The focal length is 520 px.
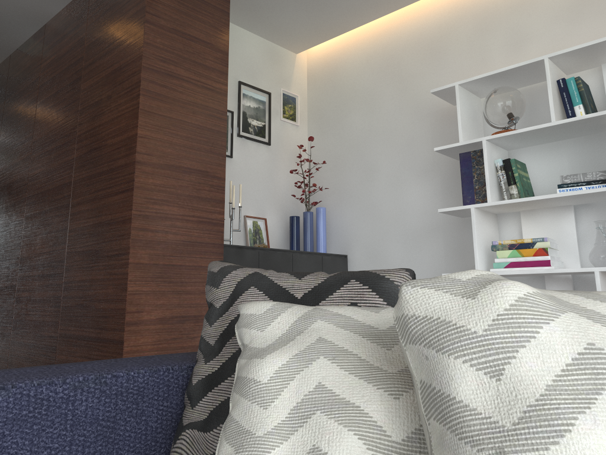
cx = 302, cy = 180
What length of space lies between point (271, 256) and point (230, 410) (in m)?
2.46

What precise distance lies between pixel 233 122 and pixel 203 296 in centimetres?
135

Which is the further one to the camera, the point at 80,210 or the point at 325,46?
the point at 325,46

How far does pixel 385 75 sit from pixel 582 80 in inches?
54.6

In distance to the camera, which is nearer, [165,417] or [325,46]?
[165,417]

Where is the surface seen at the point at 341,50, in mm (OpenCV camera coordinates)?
(302, -1014, 4076)

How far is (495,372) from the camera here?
50cm

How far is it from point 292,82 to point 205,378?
11.4 feet

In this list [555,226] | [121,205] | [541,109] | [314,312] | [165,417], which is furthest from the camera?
[541,109]

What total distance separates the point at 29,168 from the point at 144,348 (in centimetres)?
177

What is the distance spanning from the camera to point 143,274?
247cm

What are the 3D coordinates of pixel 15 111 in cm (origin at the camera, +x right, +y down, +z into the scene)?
(-214, -52, 390)

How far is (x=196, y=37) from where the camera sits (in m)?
2.93

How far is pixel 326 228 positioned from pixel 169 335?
5.40 ft

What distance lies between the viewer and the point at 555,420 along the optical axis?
17.4 inches

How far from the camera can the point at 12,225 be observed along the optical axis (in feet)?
11.7

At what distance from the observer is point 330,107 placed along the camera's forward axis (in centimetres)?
406

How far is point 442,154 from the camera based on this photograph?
333 centimetres

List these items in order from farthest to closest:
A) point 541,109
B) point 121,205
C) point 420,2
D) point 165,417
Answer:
1. point 420,2
2. point 541,109
3. point 121,205
4. point 165,417

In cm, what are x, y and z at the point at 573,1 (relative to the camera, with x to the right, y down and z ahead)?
(151, -100, 292)

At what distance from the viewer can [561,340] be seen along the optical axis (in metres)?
0.50

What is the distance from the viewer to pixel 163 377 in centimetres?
91

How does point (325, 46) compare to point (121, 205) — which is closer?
point (121, 205)
